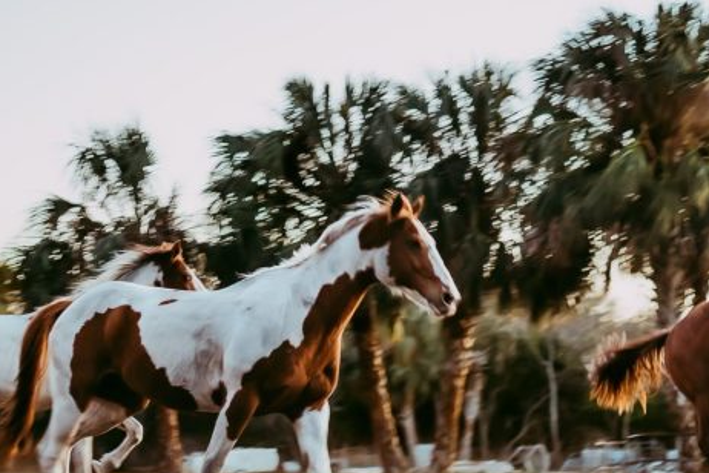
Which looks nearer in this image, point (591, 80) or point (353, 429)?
point (591, 80)

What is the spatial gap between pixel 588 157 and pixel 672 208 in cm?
200

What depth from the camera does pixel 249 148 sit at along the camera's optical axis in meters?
19.9

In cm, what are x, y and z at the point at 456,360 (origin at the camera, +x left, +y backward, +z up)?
(-179, -1985, -215)

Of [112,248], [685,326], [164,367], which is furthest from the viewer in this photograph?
[112,248]

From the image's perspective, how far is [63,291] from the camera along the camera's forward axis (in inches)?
790

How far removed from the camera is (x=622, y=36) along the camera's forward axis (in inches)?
821

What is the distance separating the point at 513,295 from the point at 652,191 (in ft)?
9.91

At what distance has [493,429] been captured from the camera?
164 ft

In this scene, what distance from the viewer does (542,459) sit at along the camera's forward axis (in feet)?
119

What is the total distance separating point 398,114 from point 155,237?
4561 mm

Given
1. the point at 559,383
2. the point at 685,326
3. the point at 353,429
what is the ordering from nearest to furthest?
the point at 685,326 < the point at 353,429 < the point at 559,383

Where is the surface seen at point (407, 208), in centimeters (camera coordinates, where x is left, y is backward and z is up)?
(-36, -774, 19)

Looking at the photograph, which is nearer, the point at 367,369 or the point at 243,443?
the point at 367,369

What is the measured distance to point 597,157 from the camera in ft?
67.4

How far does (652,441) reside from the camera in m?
22.2

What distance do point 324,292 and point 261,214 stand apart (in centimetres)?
1196

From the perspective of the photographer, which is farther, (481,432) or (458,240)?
(481,432)

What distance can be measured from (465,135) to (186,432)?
20613 mm

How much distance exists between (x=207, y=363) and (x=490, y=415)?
138ft

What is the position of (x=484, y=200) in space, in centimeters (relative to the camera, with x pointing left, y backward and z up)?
(-226, -1997, 62)

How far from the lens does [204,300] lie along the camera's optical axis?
26.8 feet

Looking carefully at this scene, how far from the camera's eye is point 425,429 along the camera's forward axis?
47.7 m
